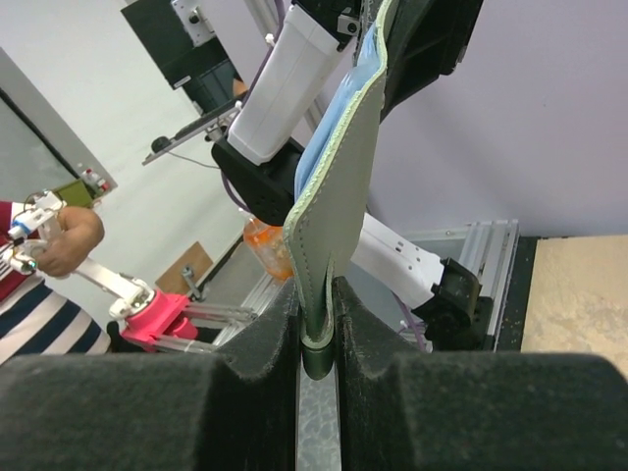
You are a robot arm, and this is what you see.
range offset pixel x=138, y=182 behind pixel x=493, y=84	197.6 cm
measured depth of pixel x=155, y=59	104.0 cm
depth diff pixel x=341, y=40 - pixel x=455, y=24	10.6 cm
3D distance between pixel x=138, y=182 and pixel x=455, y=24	269.1 cm
